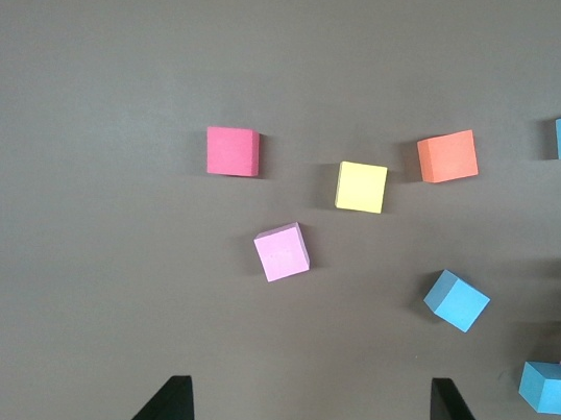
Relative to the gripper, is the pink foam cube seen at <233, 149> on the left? Yes.
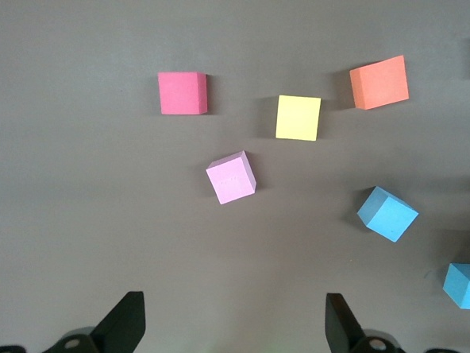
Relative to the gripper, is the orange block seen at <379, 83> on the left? No.
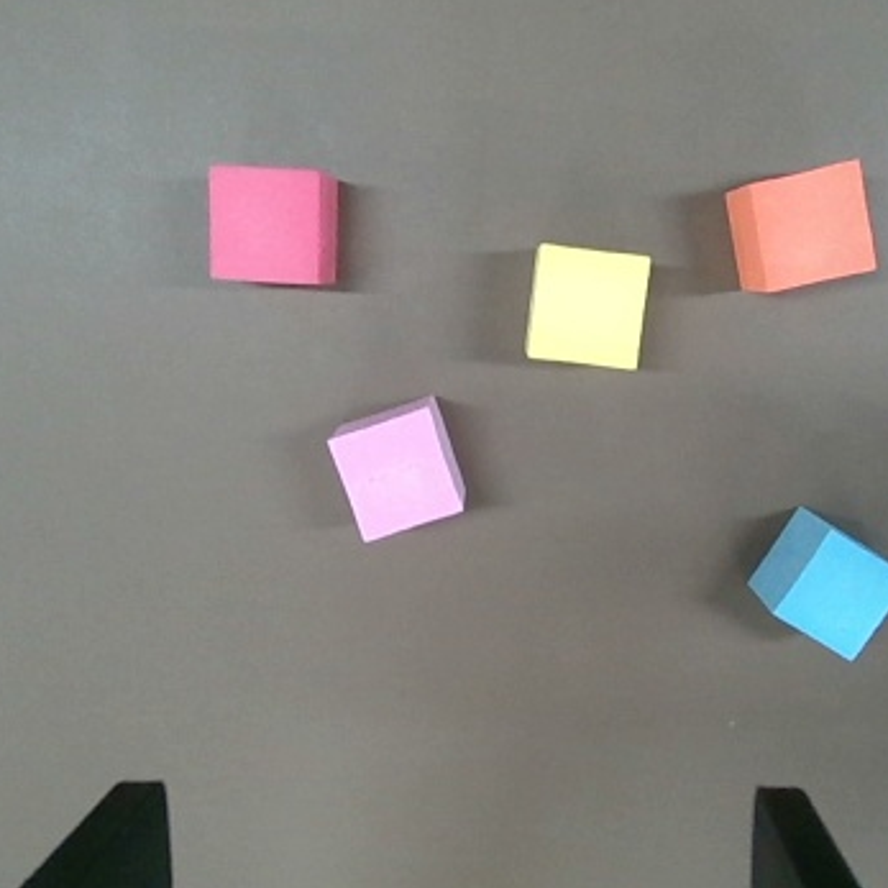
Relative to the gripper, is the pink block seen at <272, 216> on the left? Yes.
